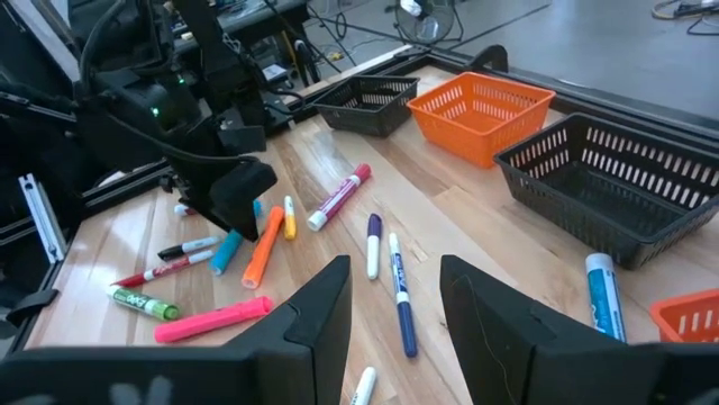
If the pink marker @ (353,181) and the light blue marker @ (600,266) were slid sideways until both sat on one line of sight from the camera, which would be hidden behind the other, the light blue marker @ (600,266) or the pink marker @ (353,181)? The pink marker.
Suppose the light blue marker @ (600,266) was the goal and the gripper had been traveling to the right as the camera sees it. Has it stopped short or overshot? Stopped short.
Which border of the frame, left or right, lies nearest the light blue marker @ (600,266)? Right.
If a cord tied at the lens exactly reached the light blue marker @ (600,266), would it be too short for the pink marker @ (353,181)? Yes.
